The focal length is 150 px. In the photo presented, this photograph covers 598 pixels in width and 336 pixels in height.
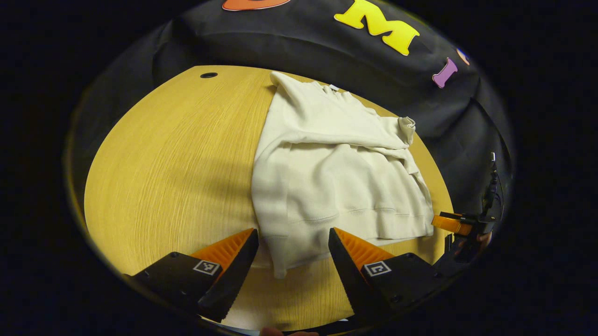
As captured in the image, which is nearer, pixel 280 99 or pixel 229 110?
pixel 229 110

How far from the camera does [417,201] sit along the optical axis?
8.08 inches

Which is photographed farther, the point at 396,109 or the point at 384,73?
the point at 396,109

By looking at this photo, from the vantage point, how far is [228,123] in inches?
7.99

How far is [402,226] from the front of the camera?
0.180 m

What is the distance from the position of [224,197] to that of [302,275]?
0.420 ft

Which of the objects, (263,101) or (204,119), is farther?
(263,101)

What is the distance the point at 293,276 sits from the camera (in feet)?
0.393

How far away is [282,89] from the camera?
0.279 m

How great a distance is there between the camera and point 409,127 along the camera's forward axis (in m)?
0.286

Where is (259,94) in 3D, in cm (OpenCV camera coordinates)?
(-8.4, -19.1, 27.9)

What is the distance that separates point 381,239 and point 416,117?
805mm

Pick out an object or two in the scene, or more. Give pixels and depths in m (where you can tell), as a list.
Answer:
- wooden table [163,168]
- cream sweatshirt [336,177]: 0.192 m

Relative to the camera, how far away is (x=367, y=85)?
46.1 cm

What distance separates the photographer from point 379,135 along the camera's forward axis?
0.972 feet

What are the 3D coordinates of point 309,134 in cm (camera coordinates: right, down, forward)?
(1.5, -5.9, 20.7)

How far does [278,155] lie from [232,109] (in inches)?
5.55

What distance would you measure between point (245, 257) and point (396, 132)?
0.434 m
